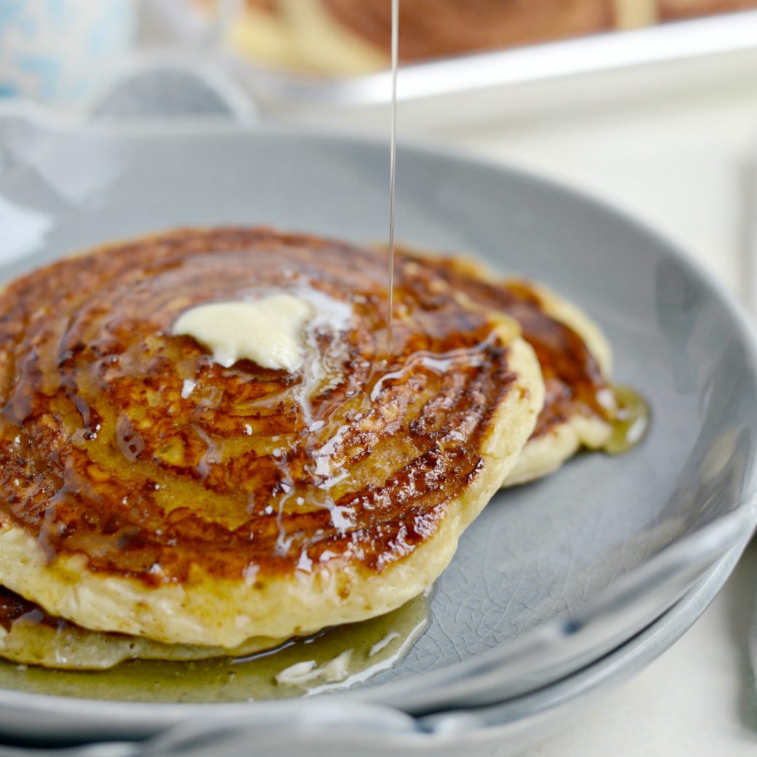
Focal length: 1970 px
Of the surface at x=173, y=169 and the melting butter, which one is farther from the camera?
The surface at x=173, y=169.
What's the z-distance of the surface at x=332, y=598 from the camera?
~36.5 cm.
So how far is the surface at x=507, y=411 from the melting butter at x=250, y=331?
~5.3 cm.
The surface at x=450, y=408: more than 60 cm from the lens or not?
No.
how far is the surface at x=173, y=169 from the surface at x=332, y=598 in real life
~13.7 cm.
Give me the depth of the surface at x=507, y=411.
~38.9 cm.
